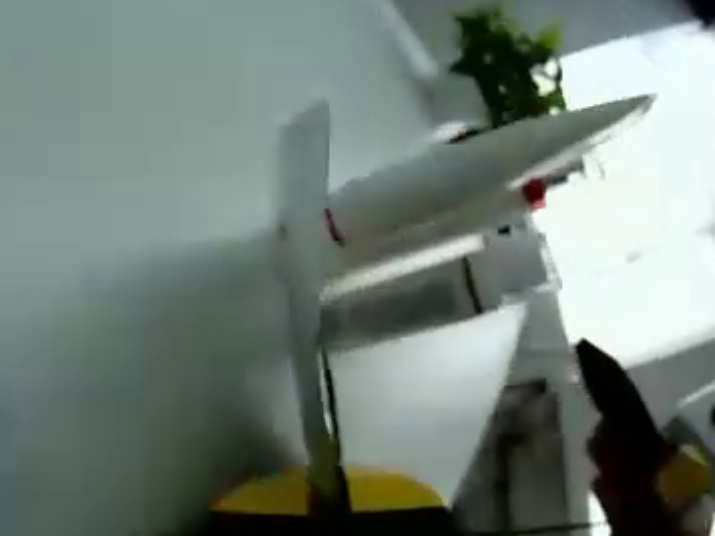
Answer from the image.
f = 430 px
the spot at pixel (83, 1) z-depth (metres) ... 0.129
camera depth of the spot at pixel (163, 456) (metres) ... 0.114
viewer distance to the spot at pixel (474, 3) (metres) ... 2.102
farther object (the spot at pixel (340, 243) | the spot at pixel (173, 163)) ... spot at pixel (340, 243)
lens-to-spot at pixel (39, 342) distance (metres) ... 0.089
